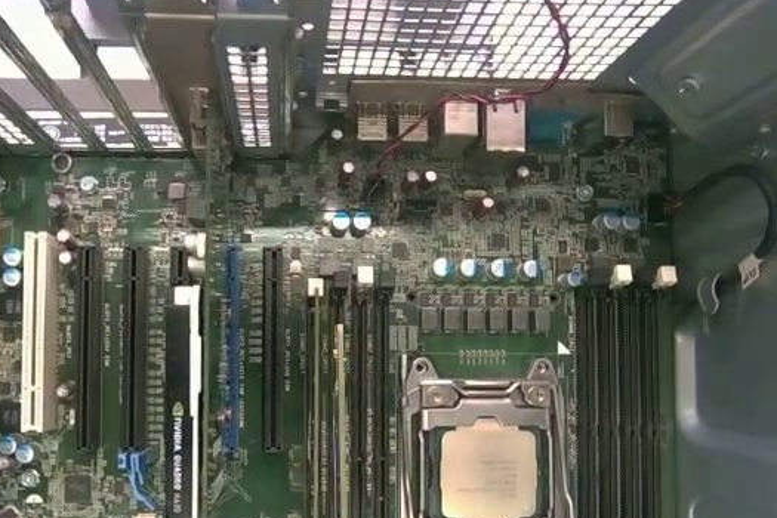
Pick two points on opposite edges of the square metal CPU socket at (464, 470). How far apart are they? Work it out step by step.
True size ≈ 7.6 cm
Edges: (398, 471), (566, 469)
Apparent size = √((566 - 398)² + (471 - 469)²) = 168 px
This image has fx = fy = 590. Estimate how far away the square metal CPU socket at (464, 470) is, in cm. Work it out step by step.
Depth = focal length × true size / apparent size = 590 × 7.6 / 168 = 26.7 cm
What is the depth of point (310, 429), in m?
0.26
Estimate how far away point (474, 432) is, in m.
0.26
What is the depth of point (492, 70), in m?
0.23
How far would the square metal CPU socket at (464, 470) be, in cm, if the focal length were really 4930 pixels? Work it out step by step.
Depth = focal length × true size / apparent size = 4930 × 7.6 / 168 = 223.0 cm
